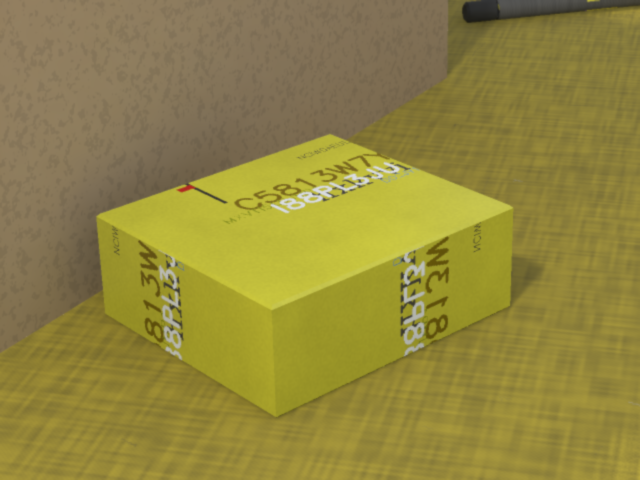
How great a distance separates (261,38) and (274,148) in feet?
0.124

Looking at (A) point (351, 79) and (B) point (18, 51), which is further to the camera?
(A) point (351, 79)

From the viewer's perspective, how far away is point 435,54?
0.570 m

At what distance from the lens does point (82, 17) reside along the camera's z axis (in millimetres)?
399

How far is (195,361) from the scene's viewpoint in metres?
0.388

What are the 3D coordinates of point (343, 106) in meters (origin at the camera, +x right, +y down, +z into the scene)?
(0.008, -0.045, 0.522)

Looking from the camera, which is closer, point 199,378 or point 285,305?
point 285,305

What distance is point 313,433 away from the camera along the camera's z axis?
36.2 centimetres

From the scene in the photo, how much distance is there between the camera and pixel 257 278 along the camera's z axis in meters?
0.368

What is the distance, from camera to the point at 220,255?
380mm

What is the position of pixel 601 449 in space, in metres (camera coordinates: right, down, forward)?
(0.064, 0.048, 0.353)

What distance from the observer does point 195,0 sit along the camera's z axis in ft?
1.439

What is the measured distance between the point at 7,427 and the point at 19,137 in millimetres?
73

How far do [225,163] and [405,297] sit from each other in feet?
0.343

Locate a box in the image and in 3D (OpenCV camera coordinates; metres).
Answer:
[305,268], at (-0.003, 0.007, 0.372)

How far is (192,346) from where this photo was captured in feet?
1.270

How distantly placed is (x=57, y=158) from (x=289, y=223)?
0.207 feet
